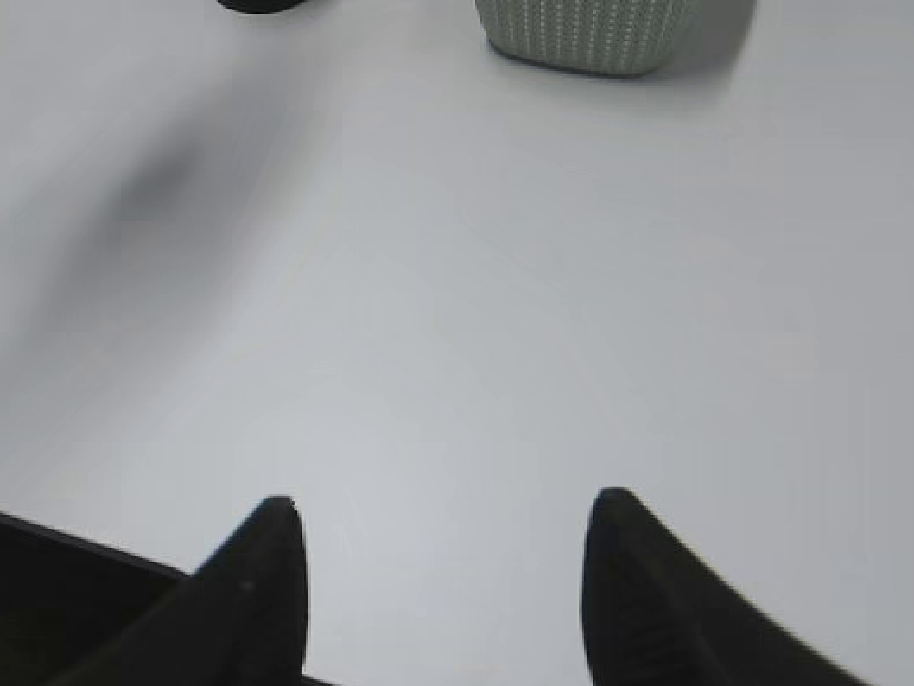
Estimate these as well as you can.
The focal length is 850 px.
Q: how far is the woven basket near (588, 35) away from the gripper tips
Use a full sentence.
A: Measured at the fingertips, my distance to the woven basket is 44.6 cm.
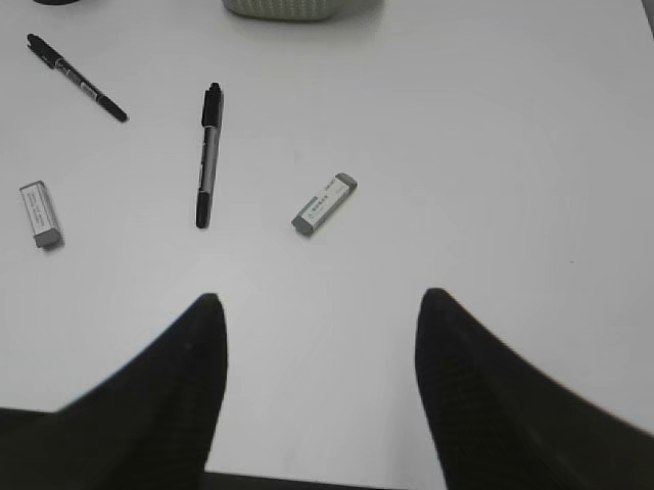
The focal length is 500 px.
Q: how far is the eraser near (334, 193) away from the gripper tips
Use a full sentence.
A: Measured at the fingertips, my distance to the eraser near (334, 193) is 26.4 cm.
